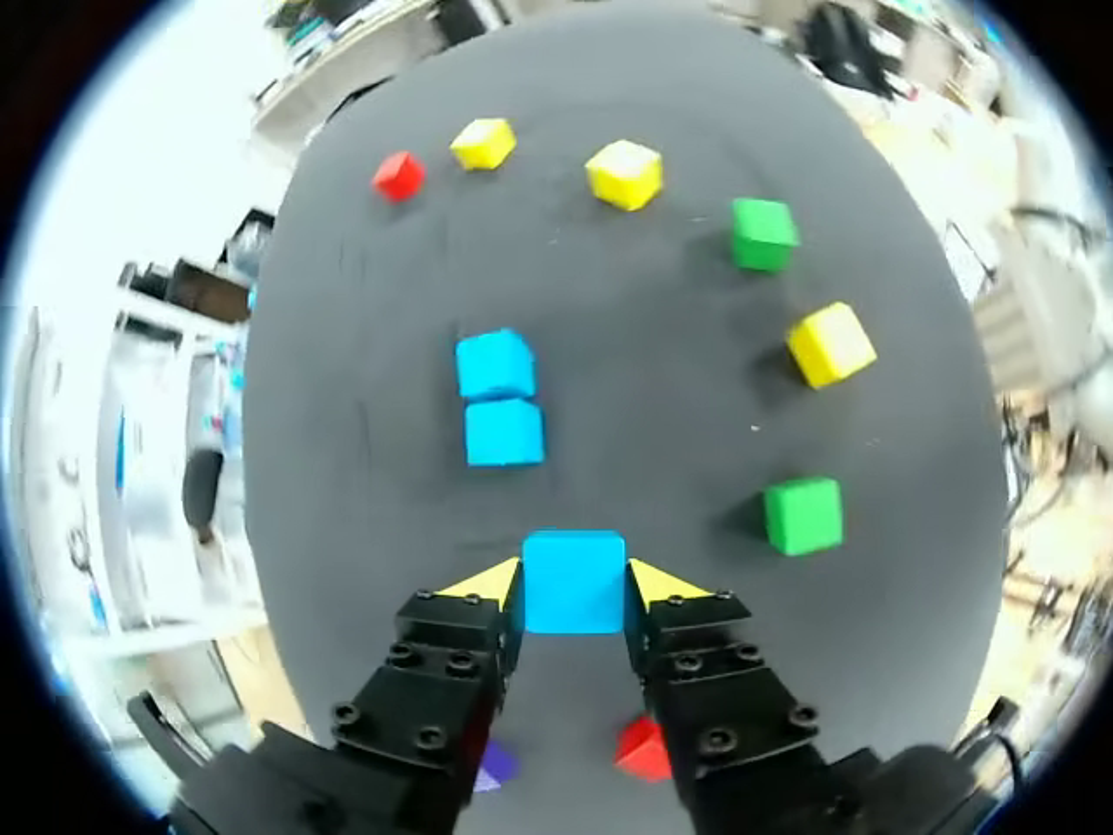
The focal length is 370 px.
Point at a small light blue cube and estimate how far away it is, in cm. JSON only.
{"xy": [505, 435], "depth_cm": 17.1}
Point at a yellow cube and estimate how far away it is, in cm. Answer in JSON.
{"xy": [623, 173], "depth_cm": 17.3}
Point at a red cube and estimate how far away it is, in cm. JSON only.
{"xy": [400, 178], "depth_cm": 22.9}
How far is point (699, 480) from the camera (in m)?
0.176
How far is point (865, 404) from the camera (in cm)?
15.8
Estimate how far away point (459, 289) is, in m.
0.222
